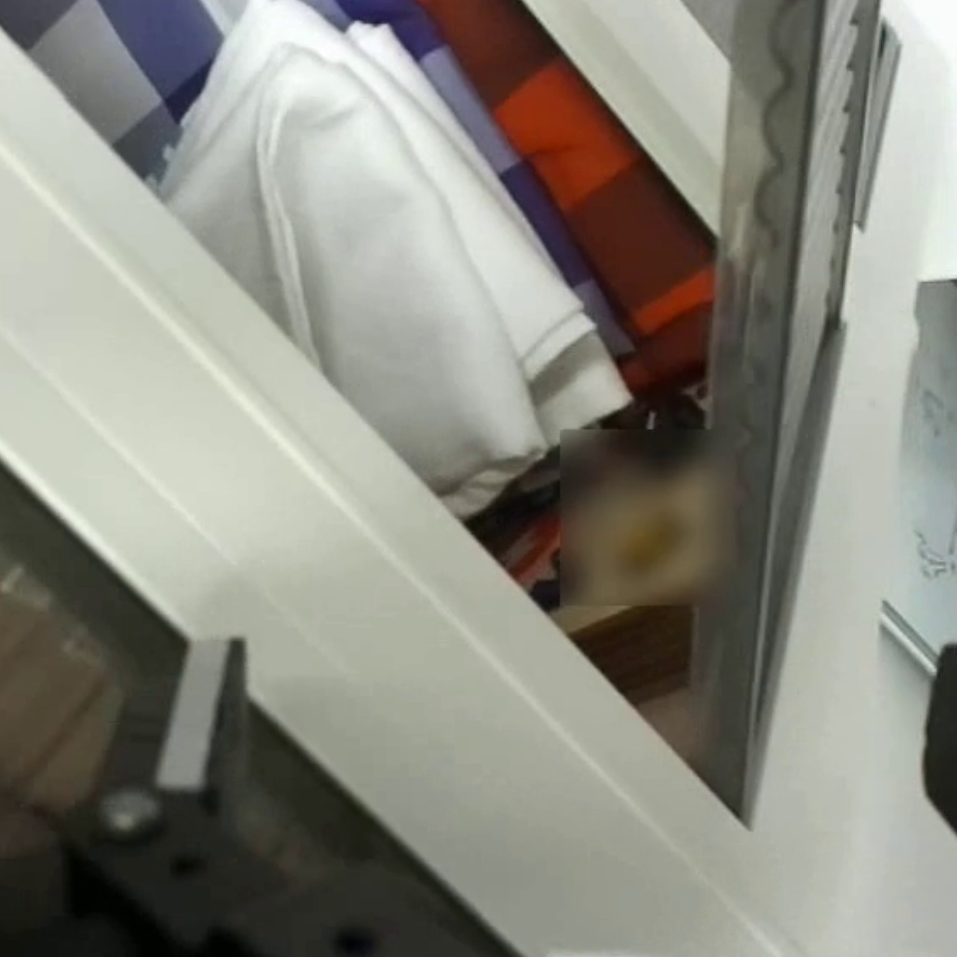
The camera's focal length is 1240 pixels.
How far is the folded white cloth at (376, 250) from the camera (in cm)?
39.7
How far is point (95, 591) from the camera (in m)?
0.173
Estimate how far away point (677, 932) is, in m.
0.216
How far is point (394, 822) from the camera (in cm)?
18.5
